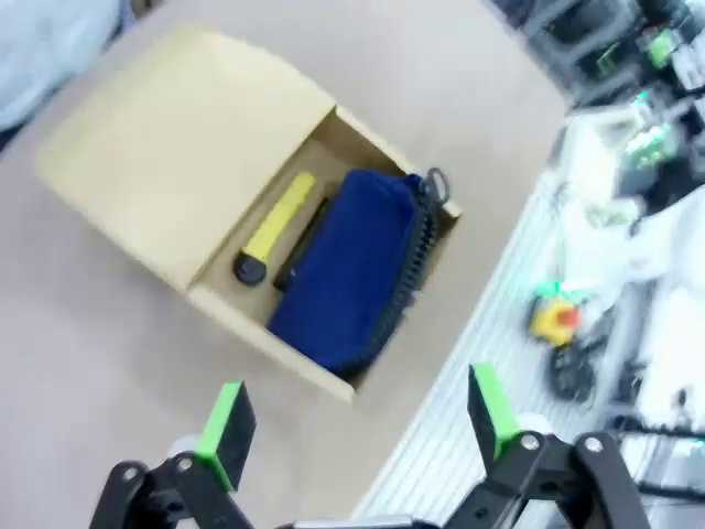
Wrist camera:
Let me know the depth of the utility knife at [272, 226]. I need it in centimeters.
about 42.1 cm
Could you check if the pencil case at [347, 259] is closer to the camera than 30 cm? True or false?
false
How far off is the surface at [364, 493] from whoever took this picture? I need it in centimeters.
about 43.8 cm
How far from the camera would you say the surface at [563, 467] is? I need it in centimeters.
about 8.5 cm
